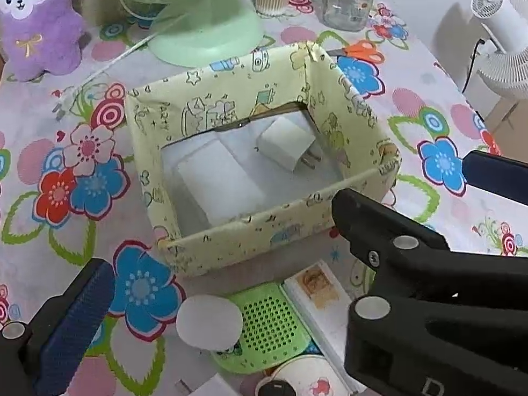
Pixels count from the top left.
Which is at a greater distance from the camera, the yellow cartoon-printed box or the purple plush? Answer: Farther: the purple plush
Measured side to side, is the white block at [284, 142] larger than 71 mm? Return a boolean. Answer: False
How far are the purple plush at [42, 31] and the white block at [284, 142] from each other? Answer: My estimate is 356 mm.
